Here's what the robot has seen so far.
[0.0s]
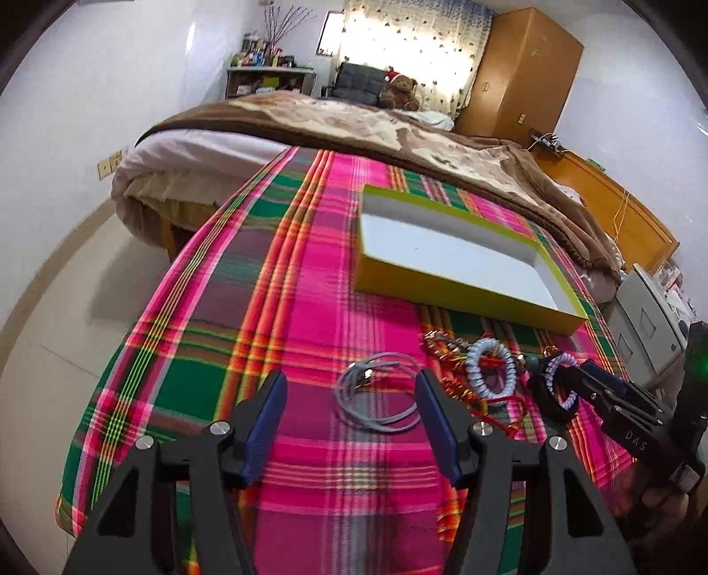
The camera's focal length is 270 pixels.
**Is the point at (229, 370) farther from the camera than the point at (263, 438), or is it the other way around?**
the point at (229, 370)

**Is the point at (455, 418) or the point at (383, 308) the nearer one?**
the point at (455, 418)

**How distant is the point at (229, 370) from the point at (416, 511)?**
about 0.131 meters

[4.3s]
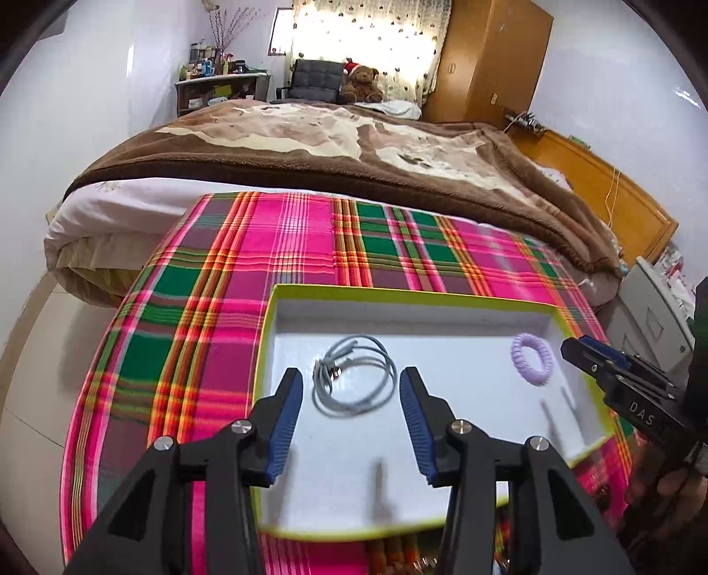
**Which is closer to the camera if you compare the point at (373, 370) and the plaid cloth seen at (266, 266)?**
the point at (373, 370)

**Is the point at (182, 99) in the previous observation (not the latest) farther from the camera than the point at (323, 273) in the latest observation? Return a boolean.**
true

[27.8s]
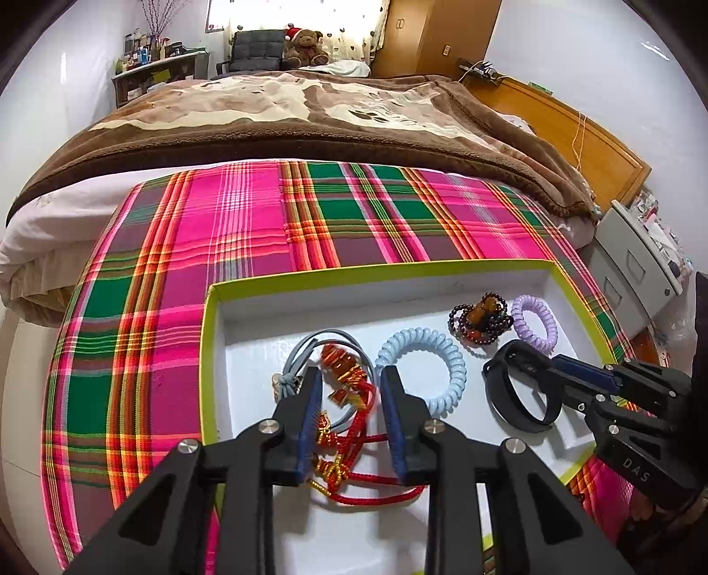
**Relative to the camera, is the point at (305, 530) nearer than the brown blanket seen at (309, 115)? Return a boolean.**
true

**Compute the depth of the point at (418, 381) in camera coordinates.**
about 0.145 meters

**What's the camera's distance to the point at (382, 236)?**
about 0.221 meters

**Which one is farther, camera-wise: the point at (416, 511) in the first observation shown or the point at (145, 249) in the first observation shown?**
the point at (145, 249) in the first observation shown

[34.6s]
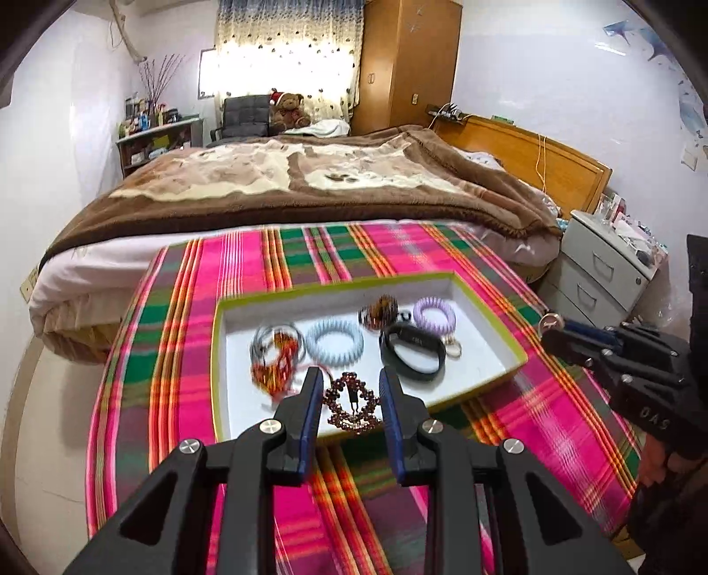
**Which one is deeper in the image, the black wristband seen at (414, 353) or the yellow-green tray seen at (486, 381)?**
the black wristband

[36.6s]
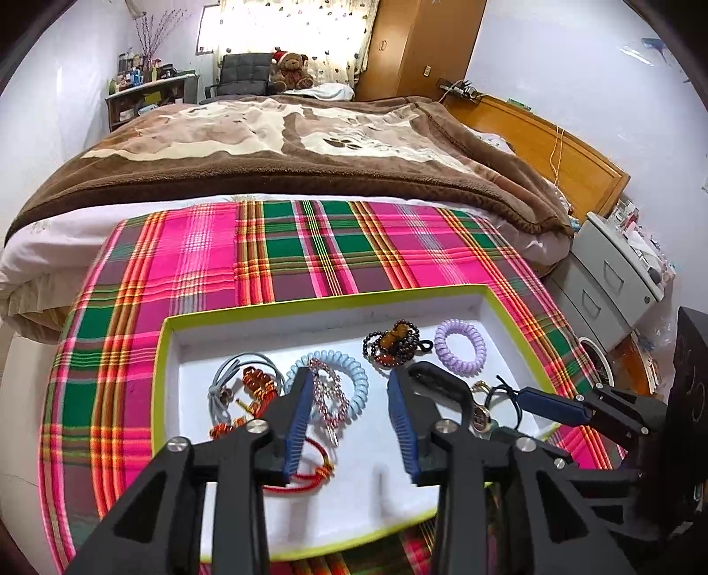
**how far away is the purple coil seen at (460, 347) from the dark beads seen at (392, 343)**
about 0.072 meters

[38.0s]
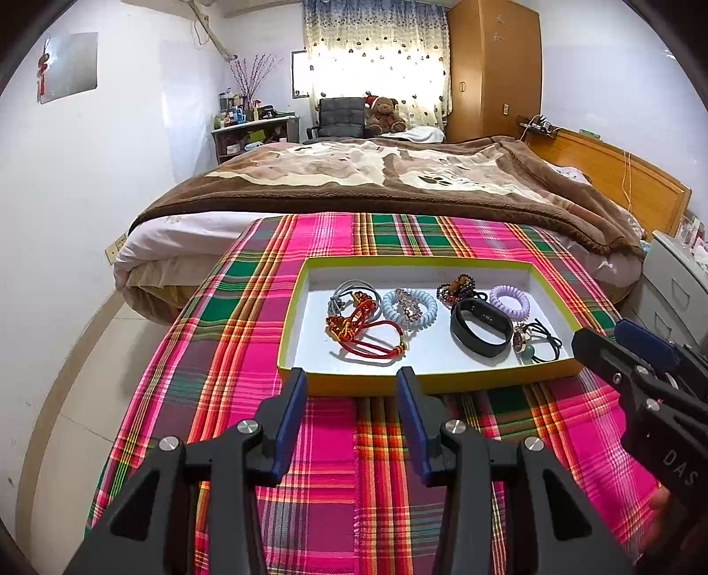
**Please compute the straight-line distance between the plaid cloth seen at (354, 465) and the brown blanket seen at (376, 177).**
about 0.894 meters

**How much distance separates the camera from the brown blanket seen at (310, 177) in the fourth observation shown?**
about 0.895 meters

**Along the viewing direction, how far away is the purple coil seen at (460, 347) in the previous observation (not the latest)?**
about 0.223 meters

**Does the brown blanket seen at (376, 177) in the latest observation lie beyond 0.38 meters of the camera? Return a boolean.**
true

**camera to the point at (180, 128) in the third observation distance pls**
about 0.413 meters

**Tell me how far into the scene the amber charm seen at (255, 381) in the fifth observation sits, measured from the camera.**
about 0.166 meters

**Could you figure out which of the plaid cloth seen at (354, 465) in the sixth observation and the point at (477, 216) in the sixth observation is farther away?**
the point at (477, 216) in the sixth observation

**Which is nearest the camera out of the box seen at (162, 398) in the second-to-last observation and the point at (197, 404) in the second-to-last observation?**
the box seen at (162, 398) in the second-to-last observation

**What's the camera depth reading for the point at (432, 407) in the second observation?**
about 0.088 meters

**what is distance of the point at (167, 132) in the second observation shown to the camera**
about 0.512 meters

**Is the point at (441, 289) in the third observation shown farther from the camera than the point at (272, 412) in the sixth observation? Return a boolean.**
true

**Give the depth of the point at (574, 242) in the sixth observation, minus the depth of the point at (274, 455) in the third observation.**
0.470 meters

